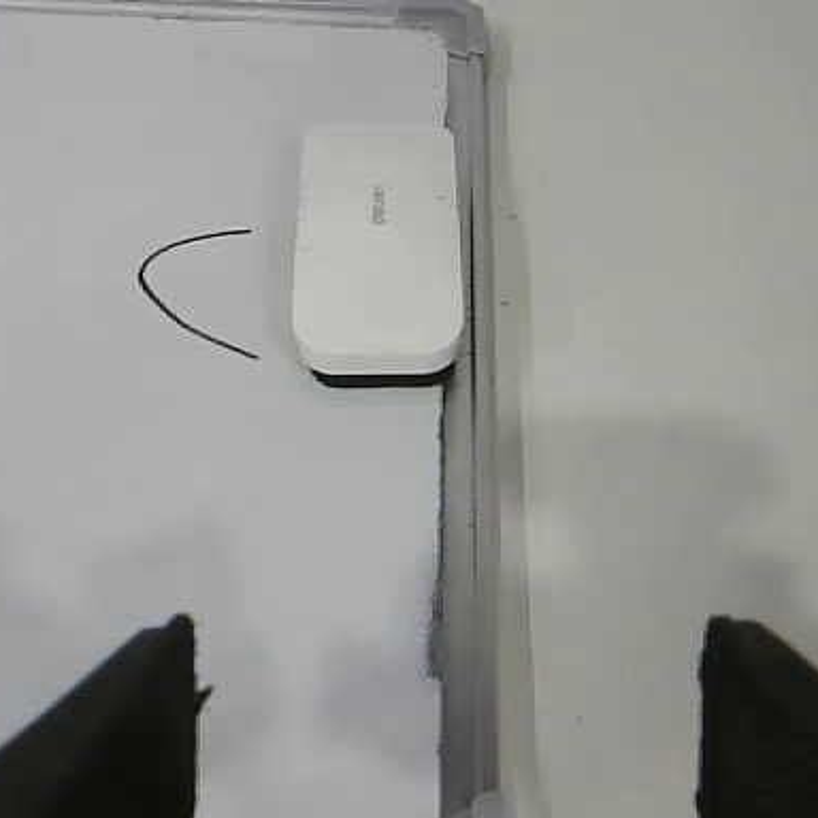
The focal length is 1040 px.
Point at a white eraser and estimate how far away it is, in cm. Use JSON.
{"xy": [375, 256], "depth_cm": 38.1}
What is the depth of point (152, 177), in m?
0.448
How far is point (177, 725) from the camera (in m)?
0.110
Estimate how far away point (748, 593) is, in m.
0.352
